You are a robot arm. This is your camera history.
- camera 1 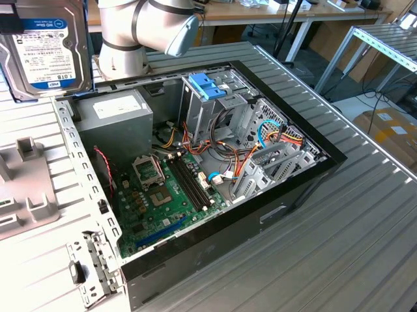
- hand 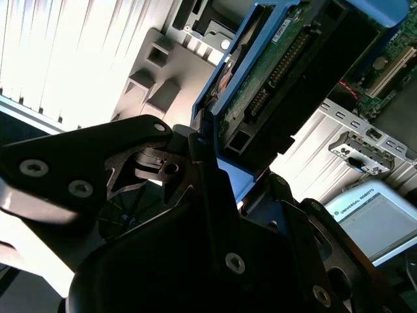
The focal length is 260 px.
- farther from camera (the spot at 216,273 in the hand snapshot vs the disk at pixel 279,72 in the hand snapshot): the disk at pixel 279,72 in the hand snapshot
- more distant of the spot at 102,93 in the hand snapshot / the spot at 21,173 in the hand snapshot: the spot at 102,93 in the hand snapshot
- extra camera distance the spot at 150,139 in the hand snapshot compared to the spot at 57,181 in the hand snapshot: 33mm
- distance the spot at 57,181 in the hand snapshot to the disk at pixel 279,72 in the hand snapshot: 96mm
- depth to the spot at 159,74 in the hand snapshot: 447mm
